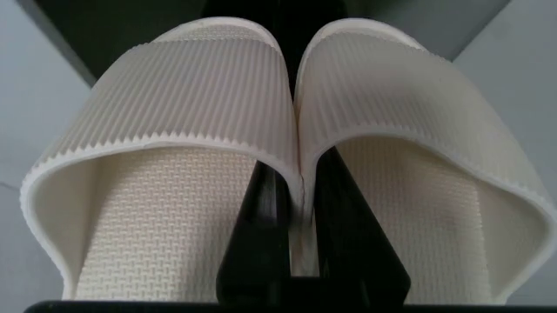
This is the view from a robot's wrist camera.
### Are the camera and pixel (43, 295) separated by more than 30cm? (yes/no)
yes

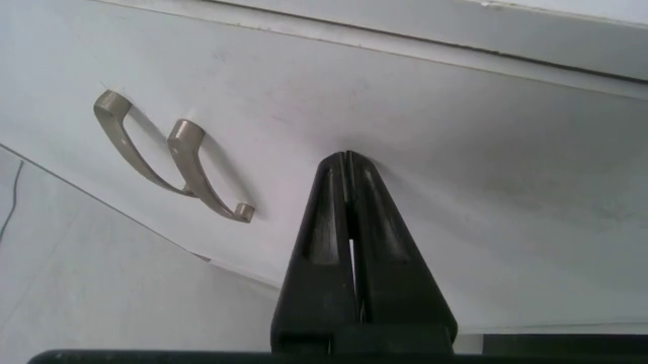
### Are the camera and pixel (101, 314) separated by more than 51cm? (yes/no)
yes

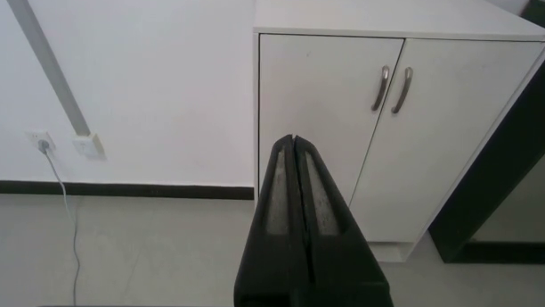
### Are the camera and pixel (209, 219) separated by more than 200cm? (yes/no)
no

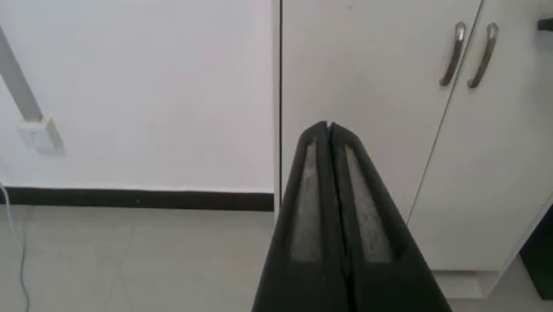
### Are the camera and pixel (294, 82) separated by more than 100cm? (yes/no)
no

